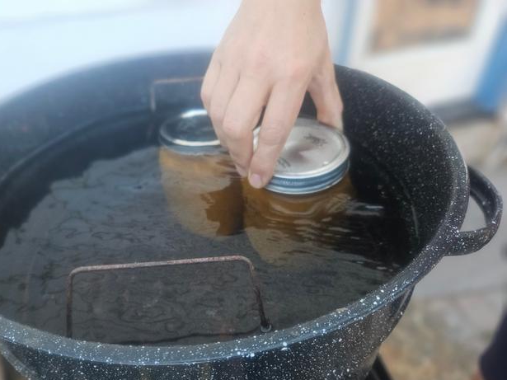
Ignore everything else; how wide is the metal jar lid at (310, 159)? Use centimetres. approx. 7.3 cm
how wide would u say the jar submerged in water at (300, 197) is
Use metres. approx. 0.086 m
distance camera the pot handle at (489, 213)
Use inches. approx. 24.7 in
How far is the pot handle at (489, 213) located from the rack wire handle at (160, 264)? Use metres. approx. 0.251 m
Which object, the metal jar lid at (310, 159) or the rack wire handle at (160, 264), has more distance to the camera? the metal jar lid
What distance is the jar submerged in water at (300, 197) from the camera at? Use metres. approx. 0.676 m
